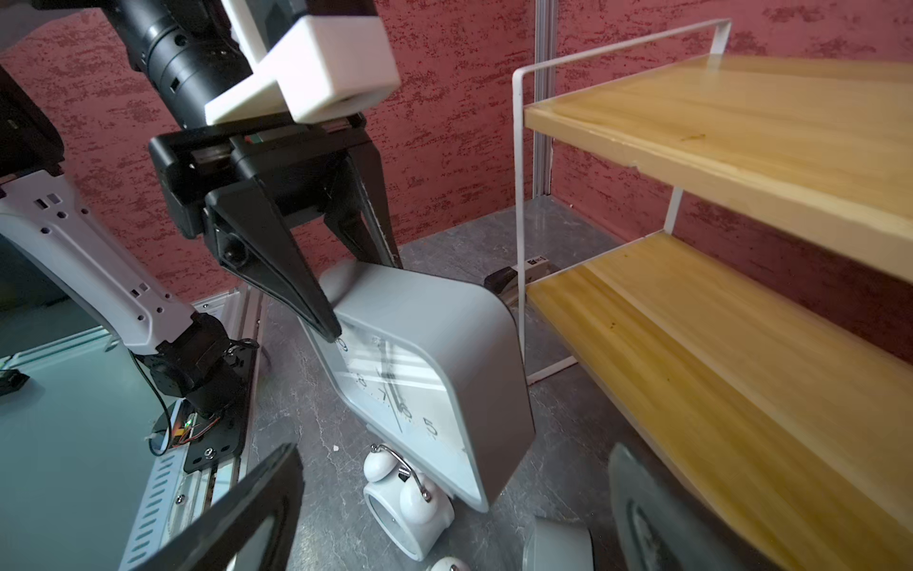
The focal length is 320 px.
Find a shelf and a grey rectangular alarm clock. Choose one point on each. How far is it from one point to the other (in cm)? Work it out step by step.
Shelf: pixel (742, 148), depth ≈ 14.4 cm
Grey rectangular alarm clock: pixel (434, 356), depth ≈ 11.3 cm
Gap in the image plane ≈ 15.8 cm
Depth gap = 14.4 − 11.3 = 3.1 cm
Straight-line distance = √(gap in the image plane² + depth gap²) = √(15.8² + 3.1²) = 16.1 cm
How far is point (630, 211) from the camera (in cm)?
65.1
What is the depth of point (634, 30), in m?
0.529
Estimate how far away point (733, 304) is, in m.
0.296
